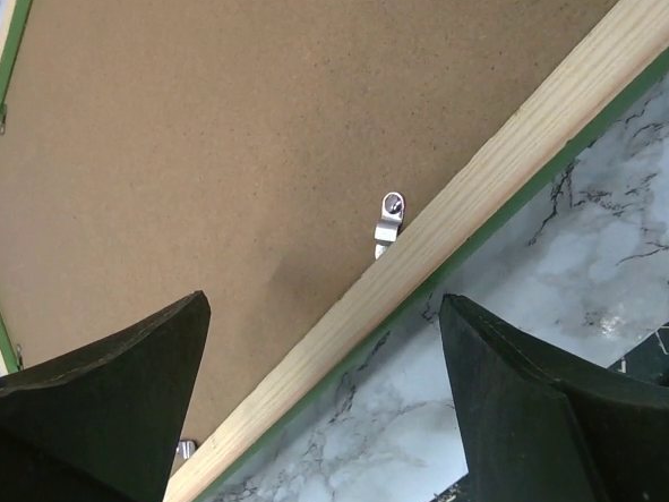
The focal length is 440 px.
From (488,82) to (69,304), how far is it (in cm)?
30.9

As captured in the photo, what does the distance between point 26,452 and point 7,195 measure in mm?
384

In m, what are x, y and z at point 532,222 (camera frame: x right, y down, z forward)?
(0.089, -0.013, 0.196)

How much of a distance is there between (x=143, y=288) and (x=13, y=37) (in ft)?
0.76

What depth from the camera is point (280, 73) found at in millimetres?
209

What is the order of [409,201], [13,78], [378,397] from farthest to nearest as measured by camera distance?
[13,78] > [378,397] > [409,201]

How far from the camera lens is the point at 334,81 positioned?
193mm

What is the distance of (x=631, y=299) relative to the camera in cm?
18.2

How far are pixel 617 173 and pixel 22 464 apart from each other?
0.21 meters

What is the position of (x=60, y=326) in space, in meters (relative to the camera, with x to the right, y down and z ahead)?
(-0.201, 0.056, 0.327)

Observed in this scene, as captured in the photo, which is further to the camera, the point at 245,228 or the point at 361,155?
the point at 245,228

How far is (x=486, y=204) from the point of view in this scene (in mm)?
134

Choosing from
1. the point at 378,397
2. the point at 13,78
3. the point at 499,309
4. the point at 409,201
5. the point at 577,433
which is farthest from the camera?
the point at 13,78

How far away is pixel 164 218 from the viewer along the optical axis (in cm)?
25.8

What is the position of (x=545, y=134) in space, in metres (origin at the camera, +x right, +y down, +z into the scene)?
(0.060, -0.033, 0.125)

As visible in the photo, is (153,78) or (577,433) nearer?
(577,433)

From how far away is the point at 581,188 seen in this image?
7.30 inches

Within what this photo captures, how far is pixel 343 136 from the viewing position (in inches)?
7.54

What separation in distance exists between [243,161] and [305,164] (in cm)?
3.8

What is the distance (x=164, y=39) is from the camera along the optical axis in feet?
0.82

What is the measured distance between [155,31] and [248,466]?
0.28 m

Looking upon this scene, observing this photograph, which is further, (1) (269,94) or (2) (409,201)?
(1) (269,94)

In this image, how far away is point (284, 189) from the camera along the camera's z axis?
0.21 metres
